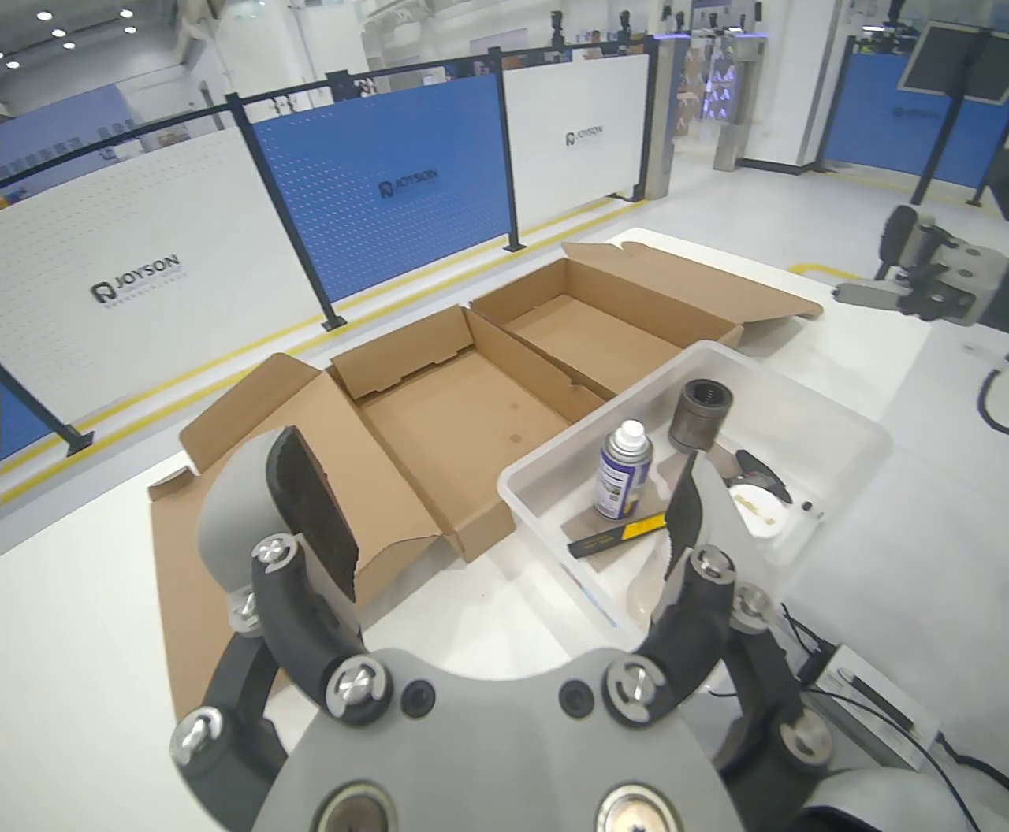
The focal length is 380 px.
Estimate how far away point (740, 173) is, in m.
3.460
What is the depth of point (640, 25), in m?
3.442
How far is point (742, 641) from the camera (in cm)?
7.6
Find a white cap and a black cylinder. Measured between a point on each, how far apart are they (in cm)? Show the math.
White cap: at (628, 437), depth ≈ 30.7 cm
Black cylinder: at (702, 408), depth ≈ 37.7 cm
Offset across the image ≈ 10.4 cm
Depth offset = 37.7 - 30.7 = 7.0 cm
Straight-line distance = √(offset across the image² + depth offset²) = √(10.4² + 7.0²) = 12.5 cm
